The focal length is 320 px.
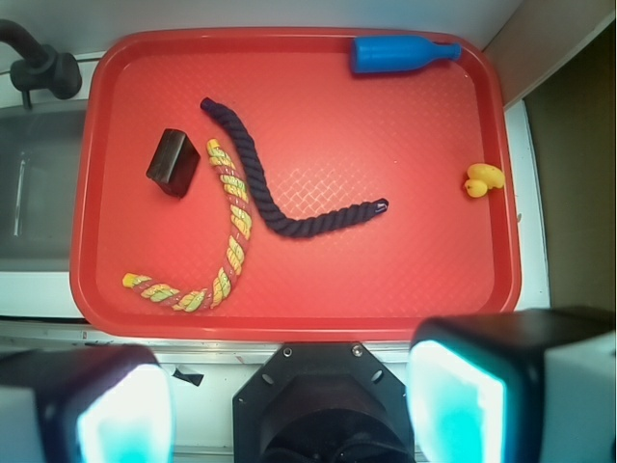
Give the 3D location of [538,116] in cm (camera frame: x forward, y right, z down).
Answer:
(32.6, 26.9, -13.1)

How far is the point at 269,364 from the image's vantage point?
10.52 inches

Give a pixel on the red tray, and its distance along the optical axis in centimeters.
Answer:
(289, 318), 28.7 centimeters

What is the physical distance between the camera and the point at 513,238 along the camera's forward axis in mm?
294

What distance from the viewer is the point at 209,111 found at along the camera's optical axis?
30.8cm

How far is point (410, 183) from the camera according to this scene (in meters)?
0.312

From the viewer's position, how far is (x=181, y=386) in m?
0.284

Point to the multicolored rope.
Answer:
[233, 225]

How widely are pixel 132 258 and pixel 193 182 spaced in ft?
0.298

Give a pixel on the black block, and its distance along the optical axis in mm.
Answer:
[174, 162], 265 mm

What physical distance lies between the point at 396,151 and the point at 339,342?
193 millimetres

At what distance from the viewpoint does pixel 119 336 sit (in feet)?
0.896

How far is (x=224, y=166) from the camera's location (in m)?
0.297

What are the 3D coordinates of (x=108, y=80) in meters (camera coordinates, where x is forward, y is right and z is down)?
(0.309, -0.188, -0.159)

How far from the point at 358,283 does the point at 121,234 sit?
0.741 ft

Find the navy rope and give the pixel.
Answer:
(268,211)

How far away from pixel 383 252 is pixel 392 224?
0.095 feet

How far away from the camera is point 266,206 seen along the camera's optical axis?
294mm
